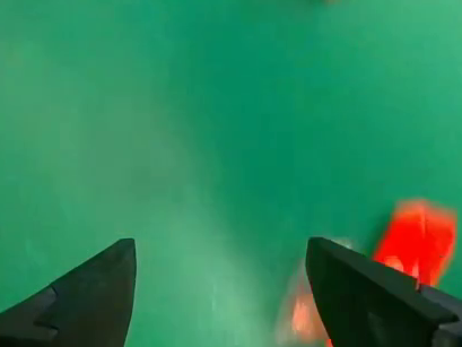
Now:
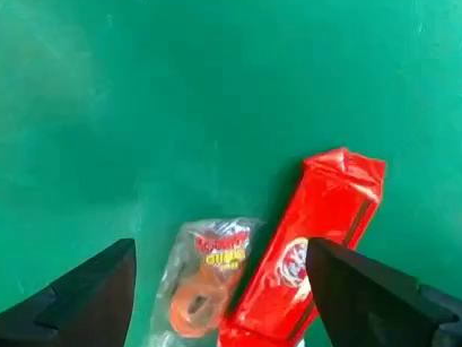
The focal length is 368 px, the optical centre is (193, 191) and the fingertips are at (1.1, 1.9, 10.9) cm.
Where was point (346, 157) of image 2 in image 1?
[424, 205]
